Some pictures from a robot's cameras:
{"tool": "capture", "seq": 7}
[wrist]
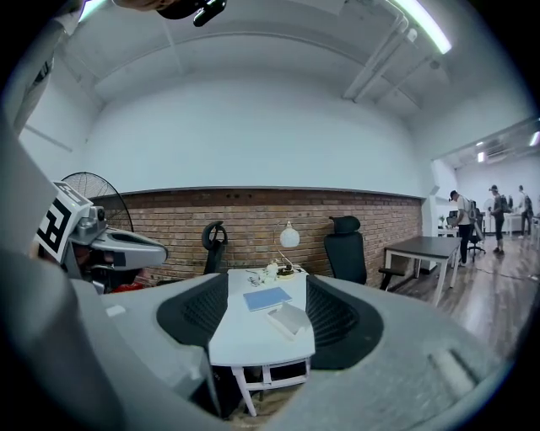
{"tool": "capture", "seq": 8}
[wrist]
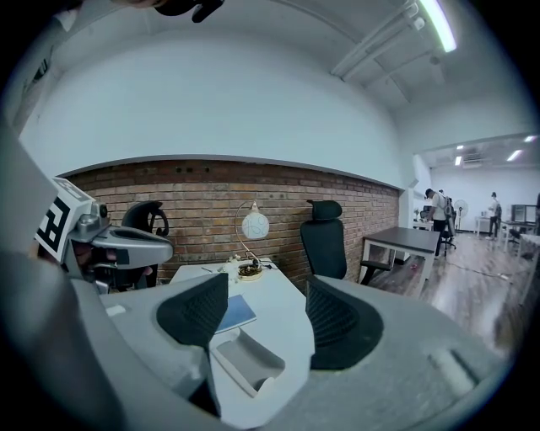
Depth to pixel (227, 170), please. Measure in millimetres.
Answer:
Depth: 819 mm.
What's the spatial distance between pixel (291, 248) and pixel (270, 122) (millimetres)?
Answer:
roughly 949 mm
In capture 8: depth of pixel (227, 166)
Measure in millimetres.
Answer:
About 817 mm from the camera.
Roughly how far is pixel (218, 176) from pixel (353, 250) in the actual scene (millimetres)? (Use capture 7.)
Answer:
I'd say 1315 mm.
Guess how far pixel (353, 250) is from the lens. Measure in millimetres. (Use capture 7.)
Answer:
About 997 mm from the camera.
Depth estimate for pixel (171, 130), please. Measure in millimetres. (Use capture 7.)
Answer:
915 mm.
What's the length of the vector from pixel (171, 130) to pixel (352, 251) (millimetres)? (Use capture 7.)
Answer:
About 2008 mm apart.
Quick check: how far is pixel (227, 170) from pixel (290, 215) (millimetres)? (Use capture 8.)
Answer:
Roughly 564 mm in a straight line.
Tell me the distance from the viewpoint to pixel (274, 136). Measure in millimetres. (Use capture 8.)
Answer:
That's 774 mm.
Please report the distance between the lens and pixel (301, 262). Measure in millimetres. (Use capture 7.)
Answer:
It's about 1120 mm away.
